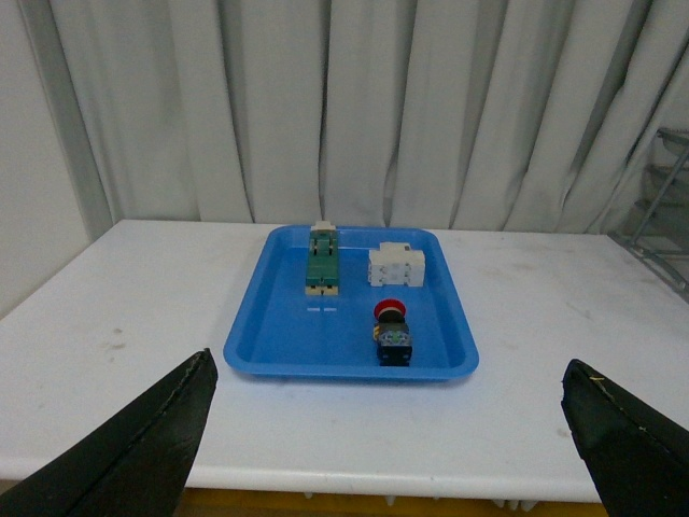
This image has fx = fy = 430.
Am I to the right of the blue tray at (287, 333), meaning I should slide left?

yes

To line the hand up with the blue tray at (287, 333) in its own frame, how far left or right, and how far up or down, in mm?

It's 75 mm to the left and 258 mm down in the gripper's frame.

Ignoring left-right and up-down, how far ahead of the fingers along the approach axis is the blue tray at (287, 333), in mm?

327 mm more.

